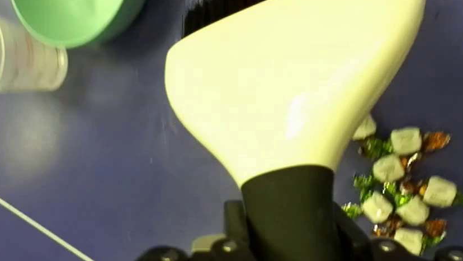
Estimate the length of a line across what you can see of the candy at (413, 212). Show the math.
Real span ≈ 2.2 cm
Edge pixels: (404, 221), (424, 203)
Span in the image = sqrt((424 - 404)^2 + (221 - 203)^2) = 27 px
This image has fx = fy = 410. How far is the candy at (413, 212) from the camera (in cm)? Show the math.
Distance = focal length * real span / span in the image = 410 * 2.2 / 27 = 33.4 cm
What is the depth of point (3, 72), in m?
0.420
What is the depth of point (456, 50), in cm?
33.1
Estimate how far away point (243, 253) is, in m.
0.122
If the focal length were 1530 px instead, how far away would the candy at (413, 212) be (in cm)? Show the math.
Distance = focal length * real span / span in the image = 1530 * 2.2 / 27 = 124.7 cm
